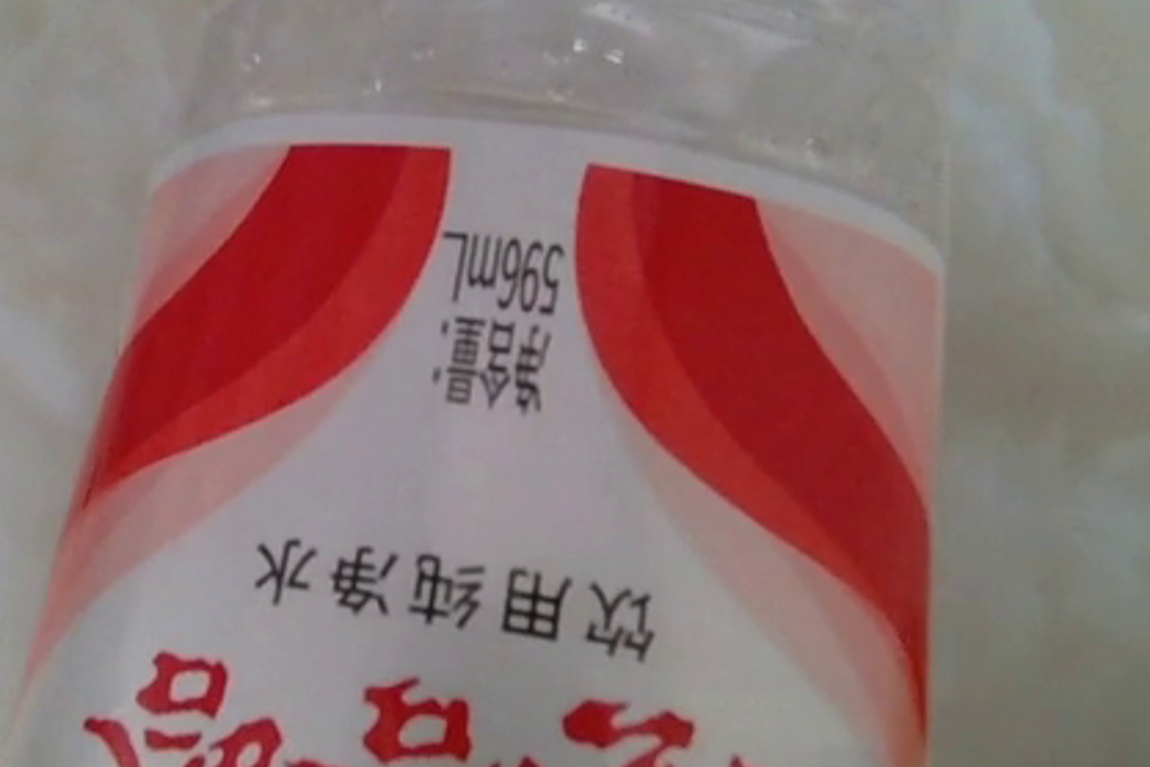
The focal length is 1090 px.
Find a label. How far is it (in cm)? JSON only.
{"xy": [472, 693], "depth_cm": 5.3}
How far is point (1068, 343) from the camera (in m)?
0.139
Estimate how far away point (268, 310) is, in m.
0.061
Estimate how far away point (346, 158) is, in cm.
6.3
